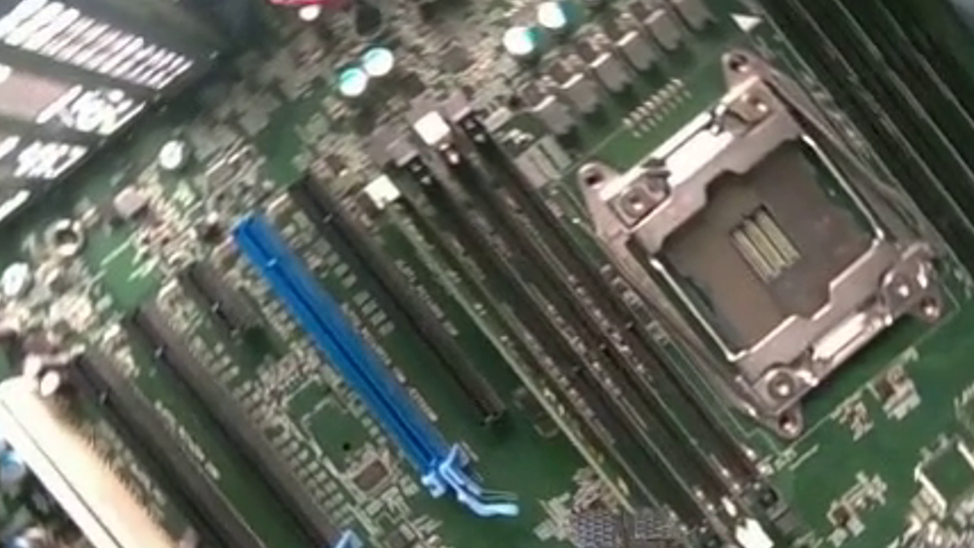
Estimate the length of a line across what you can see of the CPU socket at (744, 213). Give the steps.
Actual span ≈ 8.5 cm
Endpoints: (678, 134), (859, 350)
Span in pixels = √((859 - 678)² + (350 - 134)²) = 282 px
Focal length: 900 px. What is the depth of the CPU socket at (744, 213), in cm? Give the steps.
Distance from the camera = focal length · actual span / span in pixels = 900 · 8.5 / 282 = 27.1 cm
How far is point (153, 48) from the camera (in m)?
0.227
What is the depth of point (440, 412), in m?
0.268
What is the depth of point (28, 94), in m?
0.206
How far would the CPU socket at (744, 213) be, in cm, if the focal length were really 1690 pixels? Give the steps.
Distance from the camera = focal length · actual span / span in pixels = 1690 · 8.5 / 282 = 50.9 cm
